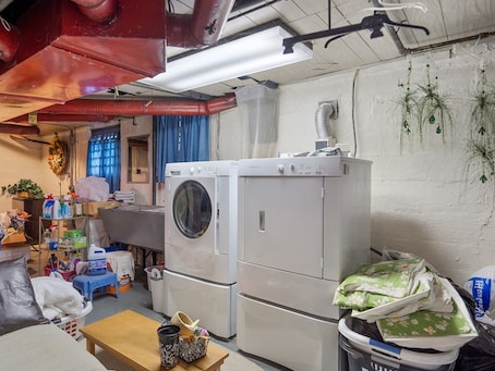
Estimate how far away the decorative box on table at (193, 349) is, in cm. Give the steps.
Edge pixels: (178, 349), (207, 349)
Actual size ≈ 16.5 cm
Apparent size = 207 − 178 = 29 px
Focal length ≈ 310 px
Depth = focal length × actual size / apparent size = 310 × 16.5 / 29 = 176.4 cm
